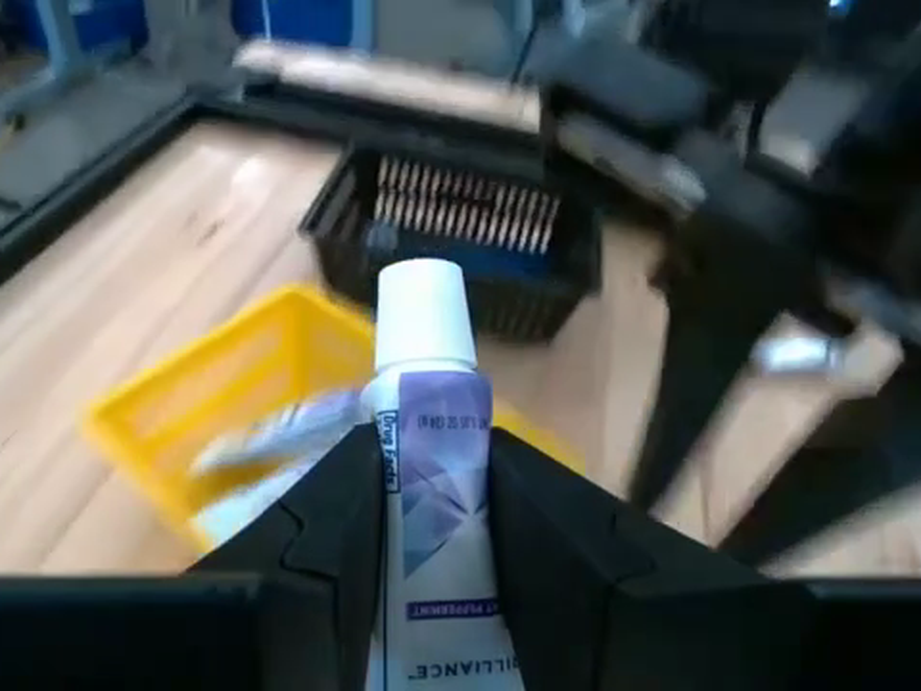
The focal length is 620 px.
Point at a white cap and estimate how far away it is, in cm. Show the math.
Location: (423, 329)
Edge pixels: (377, 315), (467, 313)
Span in pixels = sqrt((467 - 377)^2 + (315 - 313)^2) = 90 px
True span ≈ 1.5 cm
Distance = focal length * true span / span in pixels = 620 * 1.5 / 90 = 10.3 cm
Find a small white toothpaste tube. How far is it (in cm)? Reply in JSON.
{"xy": [440, 642], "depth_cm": 8.4}
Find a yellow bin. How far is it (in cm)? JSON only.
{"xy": [290, 352], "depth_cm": 28.8}
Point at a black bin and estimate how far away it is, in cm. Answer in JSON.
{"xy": [405, 204], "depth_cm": 40.4}
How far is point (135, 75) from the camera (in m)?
2.518
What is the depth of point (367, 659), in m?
0.090
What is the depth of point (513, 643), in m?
0.089
